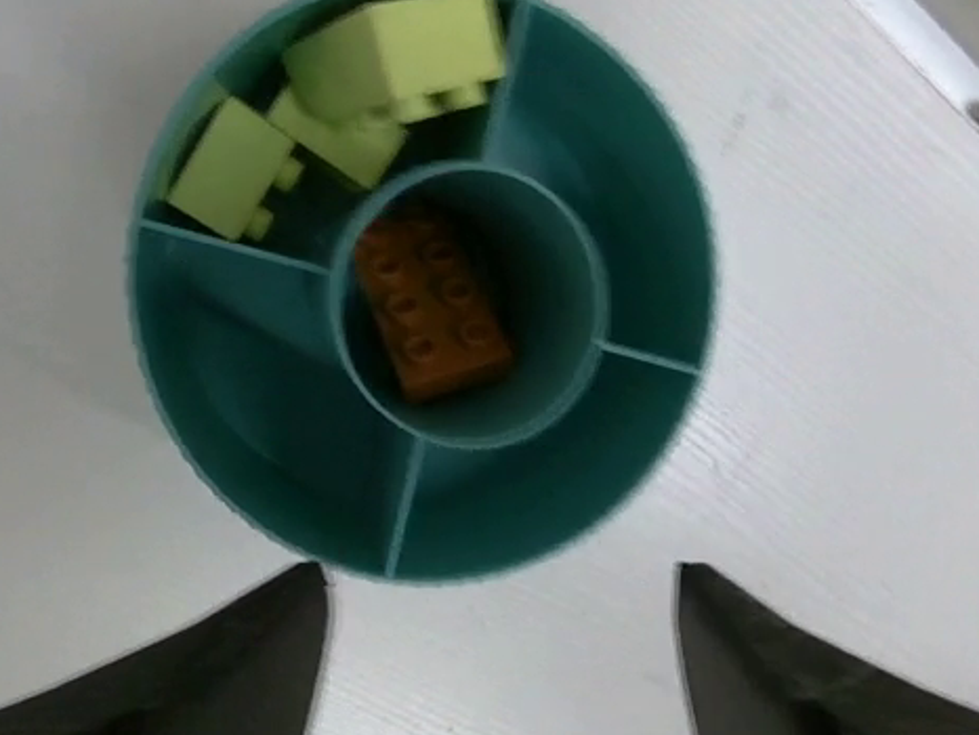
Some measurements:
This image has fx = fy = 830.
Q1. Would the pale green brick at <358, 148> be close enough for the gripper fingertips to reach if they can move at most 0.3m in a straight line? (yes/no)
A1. yes

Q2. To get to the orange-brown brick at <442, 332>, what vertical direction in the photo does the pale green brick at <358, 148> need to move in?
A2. down

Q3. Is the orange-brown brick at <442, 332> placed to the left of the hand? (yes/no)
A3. yes

